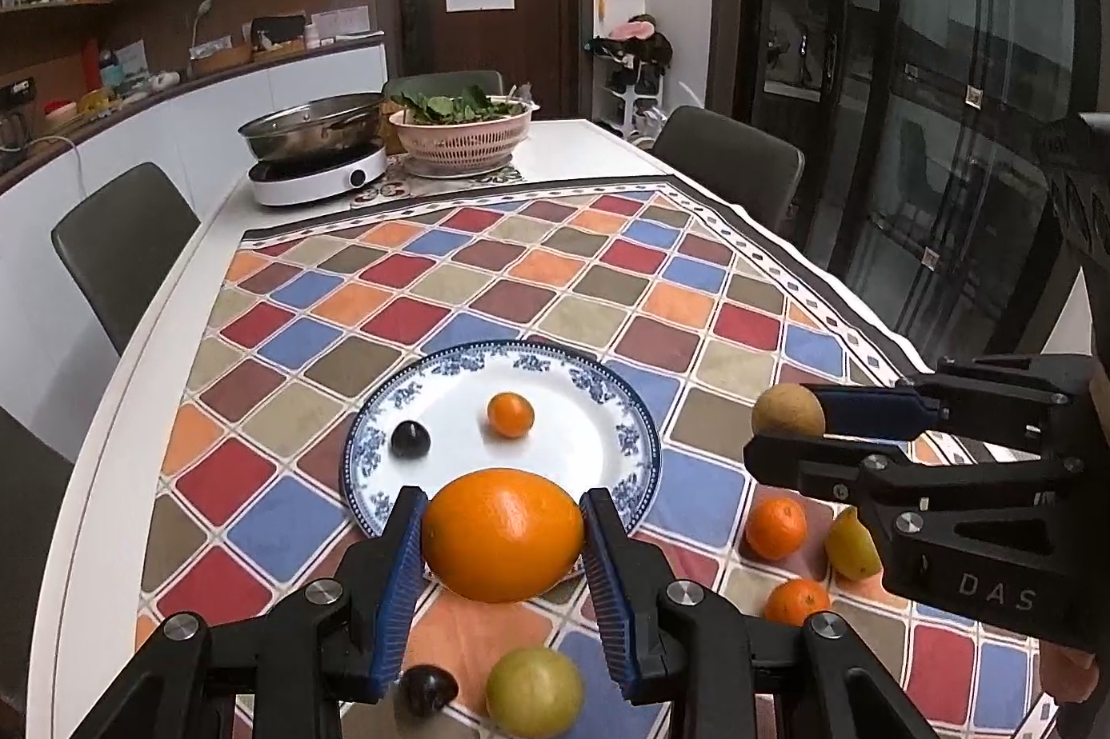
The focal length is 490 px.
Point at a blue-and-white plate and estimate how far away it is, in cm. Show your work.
Pixel: (591, 437)
Endpoints: (346, 439), (657, 434)
Apparent size = sqrt((657 - 346)^2 + (439 - 434)^2) = 311 px
Physical size ≈ 22.3 cm
Distance from the camera = focal length * physical size / apparent size = 490 * 22.3 / 311 = 35.1 cm
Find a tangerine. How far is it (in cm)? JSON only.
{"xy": [502, 534], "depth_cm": 9.5}
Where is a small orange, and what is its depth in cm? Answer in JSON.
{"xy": [778, 520], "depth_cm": 25.6}
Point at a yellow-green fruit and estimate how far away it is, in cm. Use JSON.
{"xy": [849, 545], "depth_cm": 23.3}
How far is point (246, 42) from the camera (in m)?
1.514
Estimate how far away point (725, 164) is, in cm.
76.9
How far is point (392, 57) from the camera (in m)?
1.726
